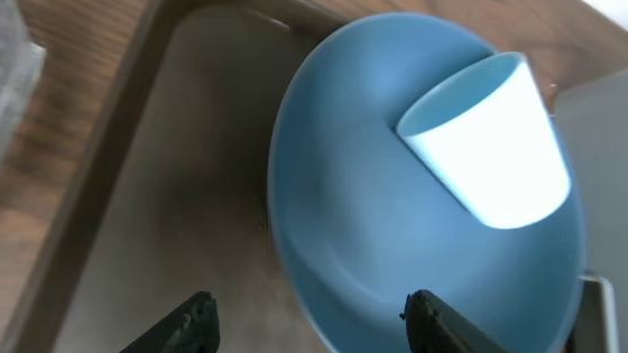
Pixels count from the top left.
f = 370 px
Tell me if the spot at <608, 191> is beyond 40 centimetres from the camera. No.
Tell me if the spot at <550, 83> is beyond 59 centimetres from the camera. No.
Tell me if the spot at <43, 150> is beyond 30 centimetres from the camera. No.
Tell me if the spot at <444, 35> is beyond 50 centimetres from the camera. No.
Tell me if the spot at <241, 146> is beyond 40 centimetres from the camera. No.
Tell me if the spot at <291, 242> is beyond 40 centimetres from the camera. No.
